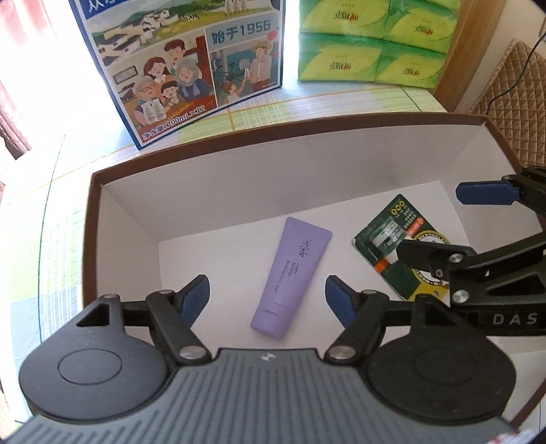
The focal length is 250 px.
How far is the spot at <100, 158> from me, looking through this camera, in centimeters?
~28.9 cm.

How far is the spot at <393, 277> from me, looking through this camera, in centimeters?
~21.6 cm.

How far is the spot at <222, 176> from me, looking through this camera, in centimeters?
~17.2 cm.

How far is the spot at <132, 88> from me, looking through this camera, in centimeters?
~21.8 cm.

How far is the spot at <387, 285> from me, looking through this camera, in centimeters?
~21.5 cm.

How far is the spot at <484, 186> from me, looking through this camera, in centimeters?
~13.9 cm.

What is the depth value of the spot at <255, 17>, in centimeters?
~22.2 cm.

Kindly provide the distance between the spot at <255, 17> and the spot at <484, 186>. Use centimeters.
~28.1 cm.

